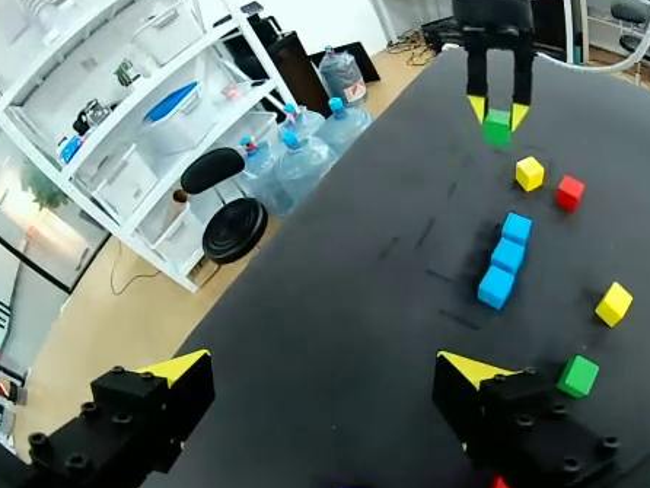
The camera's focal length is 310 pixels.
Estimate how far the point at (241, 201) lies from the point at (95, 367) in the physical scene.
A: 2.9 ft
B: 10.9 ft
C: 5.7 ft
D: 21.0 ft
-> C
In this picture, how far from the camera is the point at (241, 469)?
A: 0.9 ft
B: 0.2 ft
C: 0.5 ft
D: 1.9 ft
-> A
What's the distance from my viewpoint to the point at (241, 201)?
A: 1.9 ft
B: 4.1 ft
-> B
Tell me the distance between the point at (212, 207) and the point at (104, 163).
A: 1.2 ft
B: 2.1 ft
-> B
